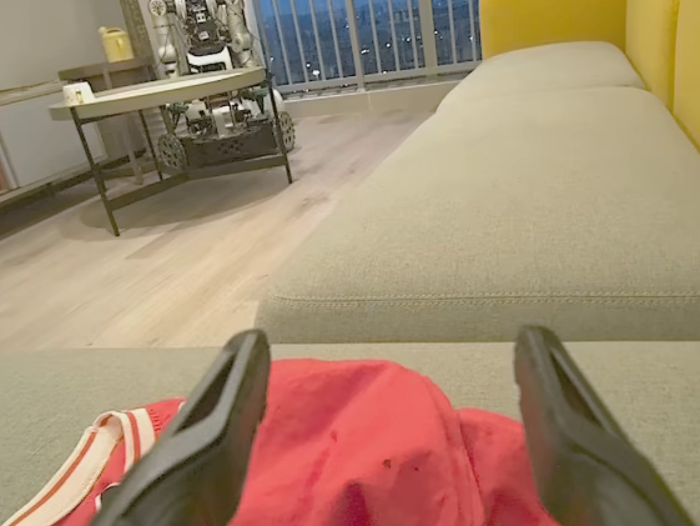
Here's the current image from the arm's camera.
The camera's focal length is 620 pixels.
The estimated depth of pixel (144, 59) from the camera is 2.89 m.
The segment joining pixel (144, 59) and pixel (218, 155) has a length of 0.62 m.
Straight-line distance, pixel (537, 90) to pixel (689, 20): 0.38 m.
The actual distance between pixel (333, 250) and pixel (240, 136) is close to 2.17 m.
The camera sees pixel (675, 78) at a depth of 1.23 m.
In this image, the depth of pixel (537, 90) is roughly 1.43 m.
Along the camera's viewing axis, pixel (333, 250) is 0.71 m out.
